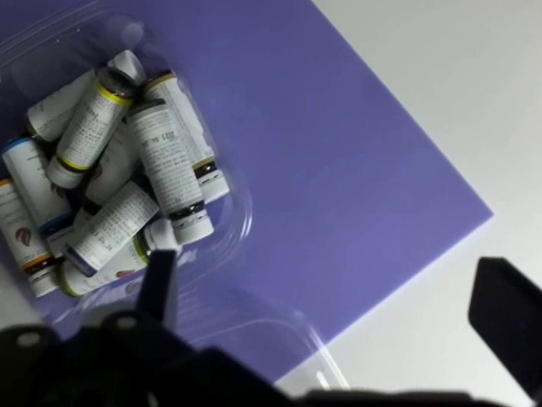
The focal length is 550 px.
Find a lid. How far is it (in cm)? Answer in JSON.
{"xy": [193, 227], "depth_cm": 30.1}
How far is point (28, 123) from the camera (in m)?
0.337
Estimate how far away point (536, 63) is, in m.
0.288
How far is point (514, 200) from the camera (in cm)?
29.6
